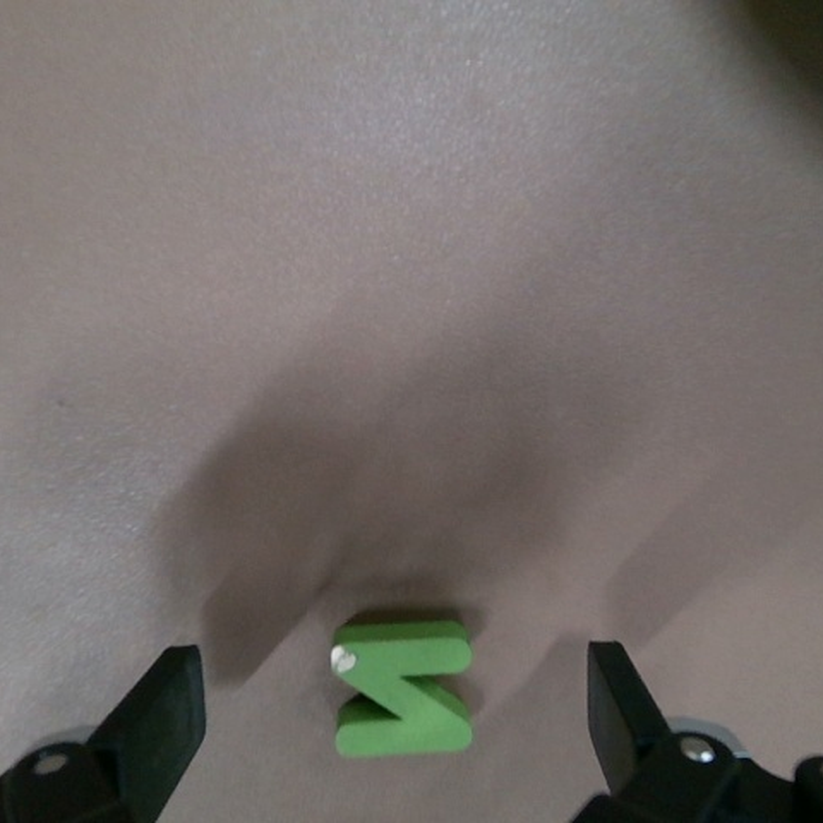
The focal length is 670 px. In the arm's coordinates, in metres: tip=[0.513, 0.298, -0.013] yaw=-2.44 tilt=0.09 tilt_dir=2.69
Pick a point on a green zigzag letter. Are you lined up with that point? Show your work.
Green zigzag letter: pixel (403, 691)
Going straight down, the gripper lands at: (395, 655)
Offset right in the picture ≈ 0.002 m
Offset up in the picture ≈ -0.001 m
Picture right, in the arm's axes = (cos(yaw), sin(yaw)) = (cos(-2.44), sin(-2.44)) = (-0.764, -0.645)
Picture up, in the arm's axes = (-sin(yaw), cos(yaw)) = (0.645, -0.764)
Move = offset right · picture right + offset up · picture up = 0.002 · (-0.764, -0.645) + (-0.001) · (0.645, -0.764) = (-0.002, -0.001) m
Target = tip + move = (0.513, 0.298) + (-0.002, -0.001) = (0.511, 0.297) m
Length of the move = √((-0.002)² + (-0.001)²) = 0.002 m
Lined up (within 0.02 m)? 0.002 < 0.02, so yes
